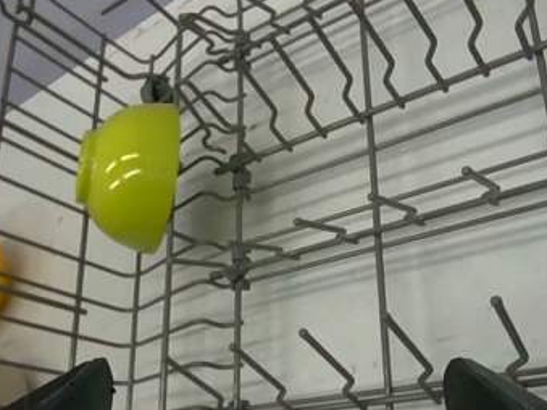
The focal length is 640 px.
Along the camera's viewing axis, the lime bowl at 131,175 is 0.426 metres out.
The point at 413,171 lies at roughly 0.420 metres from the camera.
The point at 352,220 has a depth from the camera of 0.435 metres.
